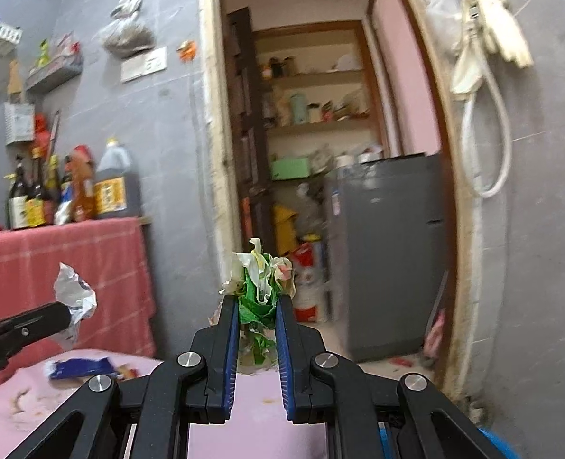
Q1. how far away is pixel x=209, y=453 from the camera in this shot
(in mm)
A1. 221

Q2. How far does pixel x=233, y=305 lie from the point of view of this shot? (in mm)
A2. 109

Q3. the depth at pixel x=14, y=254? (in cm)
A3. 33.1

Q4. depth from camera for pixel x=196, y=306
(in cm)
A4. 82.0

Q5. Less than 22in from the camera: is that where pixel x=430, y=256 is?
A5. nope

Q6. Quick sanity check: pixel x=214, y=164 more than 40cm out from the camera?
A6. yep

